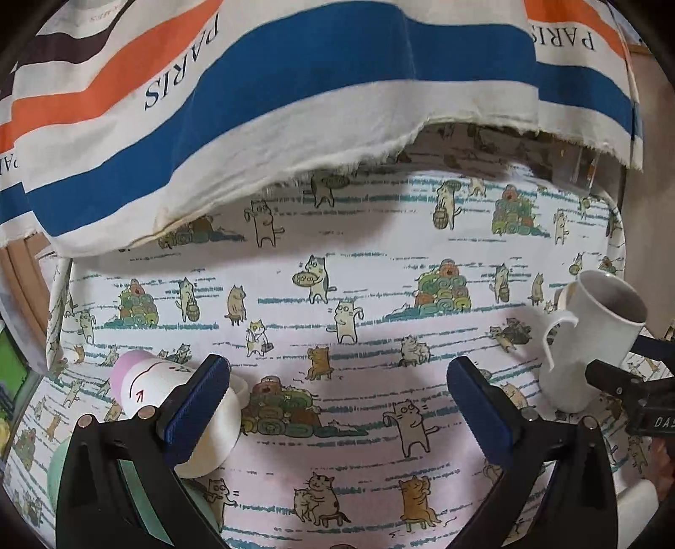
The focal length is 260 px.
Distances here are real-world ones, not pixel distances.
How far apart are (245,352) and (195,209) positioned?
6.06 inches

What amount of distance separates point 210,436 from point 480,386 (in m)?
0.184

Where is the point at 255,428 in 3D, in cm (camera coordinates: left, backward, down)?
(6.4, -17.6, 11.6)

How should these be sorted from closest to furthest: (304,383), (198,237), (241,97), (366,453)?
(241,97)
(366,453)
(304,383)
(198,237)

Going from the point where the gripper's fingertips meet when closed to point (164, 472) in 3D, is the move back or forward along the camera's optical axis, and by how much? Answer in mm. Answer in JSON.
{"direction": "back", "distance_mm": 90}

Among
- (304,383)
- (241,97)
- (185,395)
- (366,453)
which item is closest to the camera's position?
(185,395)

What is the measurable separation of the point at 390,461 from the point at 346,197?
0.773ft

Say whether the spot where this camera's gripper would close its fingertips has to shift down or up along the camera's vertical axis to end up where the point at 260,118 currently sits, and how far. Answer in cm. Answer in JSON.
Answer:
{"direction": "up", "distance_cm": 13.1}

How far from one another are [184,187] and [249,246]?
116 mm

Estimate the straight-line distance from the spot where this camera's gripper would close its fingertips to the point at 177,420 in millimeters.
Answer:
85

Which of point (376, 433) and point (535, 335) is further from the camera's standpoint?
point (535, 335)

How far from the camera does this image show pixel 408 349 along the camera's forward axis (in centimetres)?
24.4

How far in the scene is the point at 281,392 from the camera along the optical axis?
0.686 ft

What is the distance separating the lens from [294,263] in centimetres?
27.4

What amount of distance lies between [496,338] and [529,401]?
0.088 m

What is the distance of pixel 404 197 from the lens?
252 mm

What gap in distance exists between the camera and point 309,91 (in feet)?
0.390

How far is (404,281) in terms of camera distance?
286mm

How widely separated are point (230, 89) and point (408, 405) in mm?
262

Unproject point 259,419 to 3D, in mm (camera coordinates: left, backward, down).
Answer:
(63, -183, 112)

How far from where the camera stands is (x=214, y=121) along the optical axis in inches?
5.03

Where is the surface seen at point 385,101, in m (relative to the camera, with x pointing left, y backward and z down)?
(-0.030, -0.129, -0.110)

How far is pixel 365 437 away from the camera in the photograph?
16.9 cm

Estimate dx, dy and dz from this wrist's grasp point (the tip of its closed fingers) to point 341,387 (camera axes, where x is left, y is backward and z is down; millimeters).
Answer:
(-4, -82, 56)

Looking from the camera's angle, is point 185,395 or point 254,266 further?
point 254,266

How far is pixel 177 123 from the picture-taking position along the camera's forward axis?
0.151m

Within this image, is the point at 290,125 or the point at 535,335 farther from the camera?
the point at 535,335
